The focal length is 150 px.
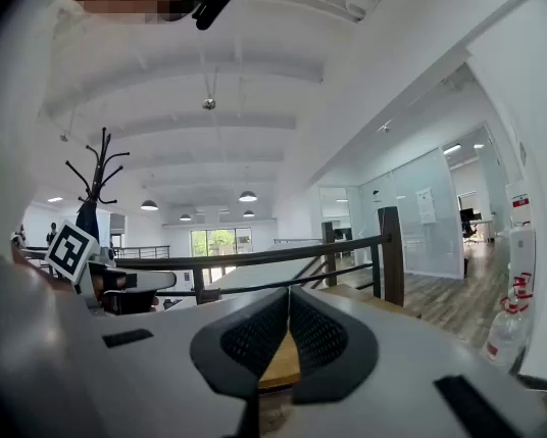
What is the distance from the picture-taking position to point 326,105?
77.32 inches

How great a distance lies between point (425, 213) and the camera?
87.47 inches

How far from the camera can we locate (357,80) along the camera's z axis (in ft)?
3.957

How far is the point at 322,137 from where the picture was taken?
220.9cm

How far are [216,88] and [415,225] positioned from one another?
4.808 meters

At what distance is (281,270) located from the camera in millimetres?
2539

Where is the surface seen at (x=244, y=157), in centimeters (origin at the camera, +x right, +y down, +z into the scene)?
(-91.6, -186.1, 450.8)

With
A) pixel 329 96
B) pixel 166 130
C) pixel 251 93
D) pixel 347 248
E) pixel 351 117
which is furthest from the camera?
pixel 166 130

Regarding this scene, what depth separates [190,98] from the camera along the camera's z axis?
239.4 cm

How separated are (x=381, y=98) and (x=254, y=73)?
1928 millimetres

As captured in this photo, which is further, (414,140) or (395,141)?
(395,141)

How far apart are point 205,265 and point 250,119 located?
3422mm

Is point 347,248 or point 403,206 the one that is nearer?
point 347,248

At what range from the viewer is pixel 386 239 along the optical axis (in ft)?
4.092

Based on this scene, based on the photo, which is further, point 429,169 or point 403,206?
point 403,206

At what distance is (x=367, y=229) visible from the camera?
391.6cm

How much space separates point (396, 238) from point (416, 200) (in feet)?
7.122

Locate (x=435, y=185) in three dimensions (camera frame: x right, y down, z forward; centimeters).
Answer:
(300.7, -61.0, 192.7)

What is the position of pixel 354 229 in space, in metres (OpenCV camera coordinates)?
(2.298, 0.309, 4.002)

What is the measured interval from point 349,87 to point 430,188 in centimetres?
244.4

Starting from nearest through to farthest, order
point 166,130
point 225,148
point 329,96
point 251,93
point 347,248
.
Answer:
point 347,248 < point 329,96 < point 251,93 < point 166,130 < point 225,148

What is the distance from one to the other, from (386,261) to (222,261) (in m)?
1.499

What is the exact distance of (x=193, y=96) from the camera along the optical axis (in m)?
2.355
